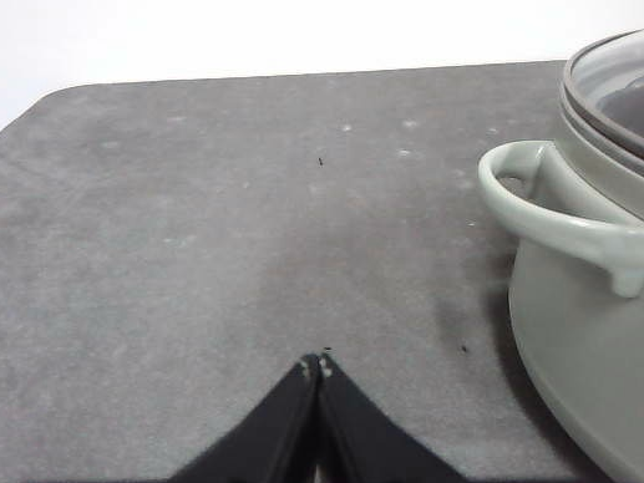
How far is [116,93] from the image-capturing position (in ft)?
2.36

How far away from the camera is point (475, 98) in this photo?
63.9 cm

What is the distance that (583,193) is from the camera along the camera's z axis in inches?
7.66

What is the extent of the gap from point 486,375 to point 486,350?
18 millimetres

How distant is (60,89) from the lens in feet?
2.48

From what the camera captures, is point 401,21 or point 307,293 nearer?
point 307,293

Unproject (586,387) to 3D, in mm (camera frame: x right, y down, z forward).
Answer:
(99, 55, 212)

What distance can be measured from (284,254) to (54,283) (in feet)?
0.50

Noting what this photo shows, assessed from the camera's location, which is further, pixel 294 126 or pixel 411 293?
pixel 294 126

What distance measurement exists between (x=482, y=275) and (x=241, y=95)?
0.43 m

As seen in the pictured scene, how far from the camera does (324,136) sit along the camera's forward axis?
56.6cm

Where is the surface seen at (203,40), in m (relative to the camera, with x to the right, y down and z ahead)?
(-0.151, -0.256, 0.730)

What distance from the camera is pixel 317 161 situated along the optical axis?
1.694 ft

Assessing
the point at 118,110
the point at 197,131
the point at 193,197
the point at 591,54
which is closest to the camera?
the point at 591,54

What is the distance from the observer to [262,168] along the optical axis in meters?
0.51

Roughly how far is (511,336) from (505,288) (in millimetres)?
44

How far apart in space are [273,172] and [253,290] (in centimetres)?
17.3

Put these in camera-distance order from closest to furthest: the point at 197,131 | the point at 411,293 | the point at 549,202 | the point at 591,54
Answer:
the point at 549,202 < the point at 591,54 < the point at 411,293 < the point at 197,131

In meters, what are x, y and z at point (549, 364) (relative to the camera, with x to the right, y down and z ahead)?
(0.094, 0.051, 0.234)

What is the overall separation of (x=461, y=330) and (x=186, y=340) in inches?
6.06

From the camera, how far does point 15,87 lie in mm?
752

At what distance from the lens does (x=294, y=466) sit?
9.5cm

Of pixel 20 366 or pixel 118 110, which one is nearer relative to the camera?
pixel 20 366
